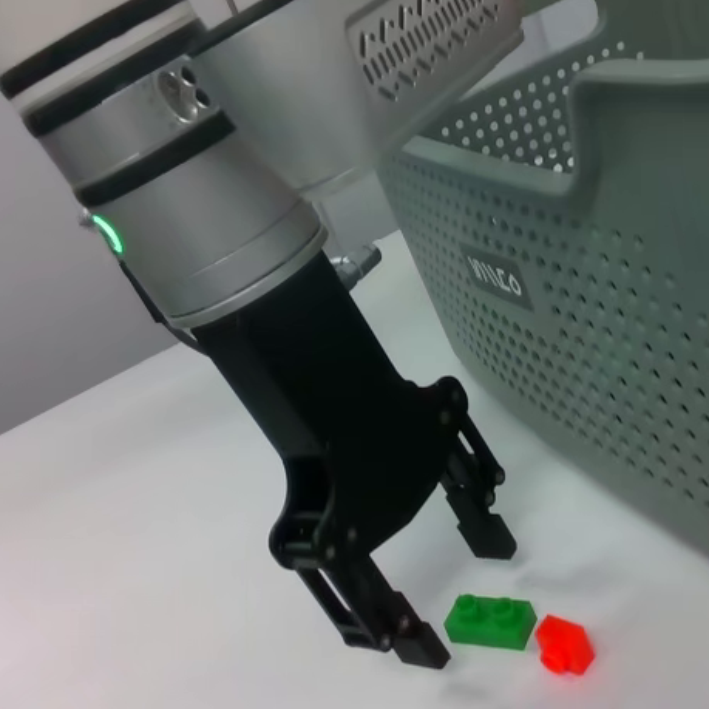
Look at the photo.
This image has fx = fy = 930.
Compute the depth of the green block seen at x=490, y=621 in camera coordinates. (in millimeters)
351 mm.

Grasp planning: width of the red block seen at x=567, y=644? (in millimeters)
19 mm.

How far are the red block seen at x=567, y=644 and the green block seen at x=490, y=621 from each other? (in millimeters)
36 mm.

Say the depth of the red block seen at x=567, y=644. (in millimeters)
326 mm.

